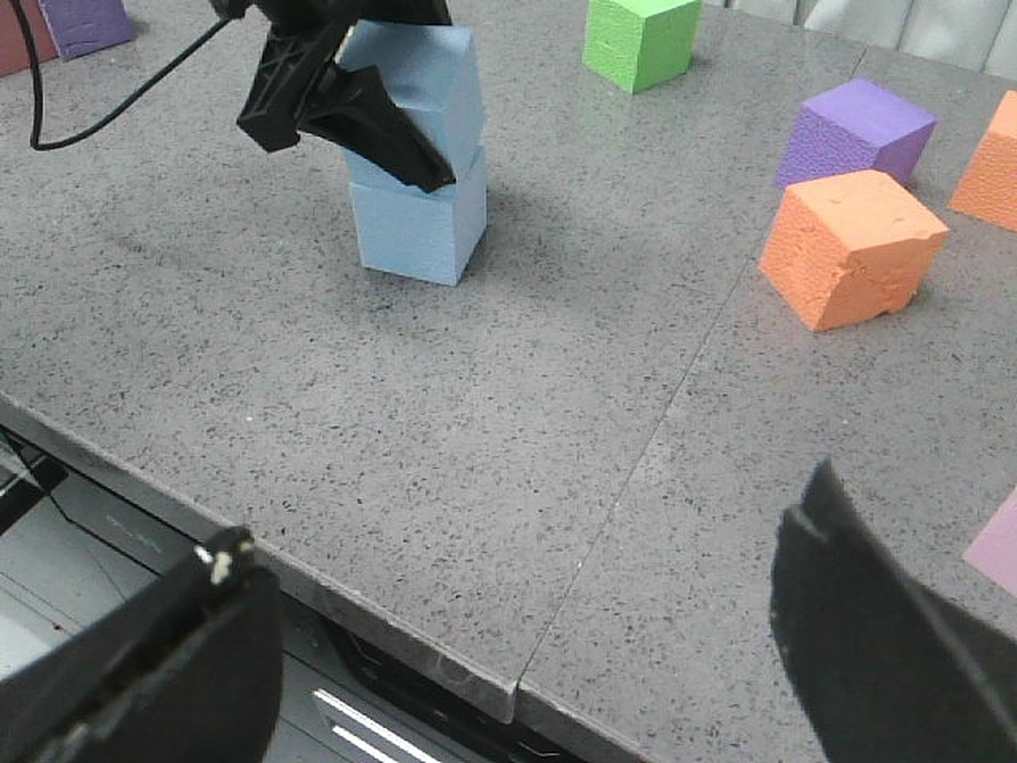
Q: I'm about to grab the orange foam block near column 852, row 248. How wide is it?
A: From the image, the width of the orange foam block near column 852, row 248 is estimated at 93 mm.
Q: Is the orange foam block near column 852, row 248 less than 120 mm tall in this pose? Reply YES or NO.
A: YES
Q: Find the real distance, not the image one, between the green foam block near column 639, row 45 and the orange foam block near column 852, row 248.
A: The straight-line distance between the green foam block near column 639, row 45 and the orange foam block near column 852, row 248 is 268 mm.
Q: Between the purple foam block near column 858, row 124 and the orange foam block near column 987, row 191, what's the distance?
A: The estimated distance from the orange foam block near column 987, row 191 to the purple foam block near column 858, row 124 is 103 mm.
